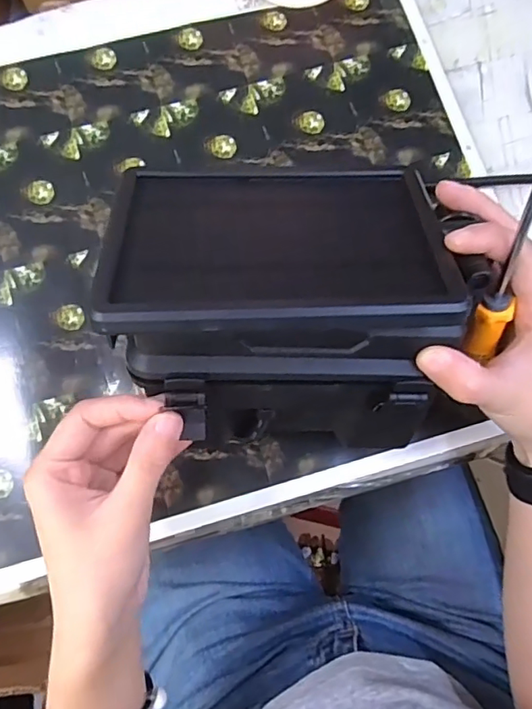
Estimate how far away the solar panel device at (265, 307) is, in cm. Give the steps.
Endpoints: (92, 284), (489, 282)
Real size ≈ 23.0 cm
Size in the image = √((489 − 92)² + (284 − 282)²) = 397 px
Focal length ≈ 540 px
Depth = focal length × real size ÷ size in the image = 540 × 23.0 ÷ 397 = 31.3 cm
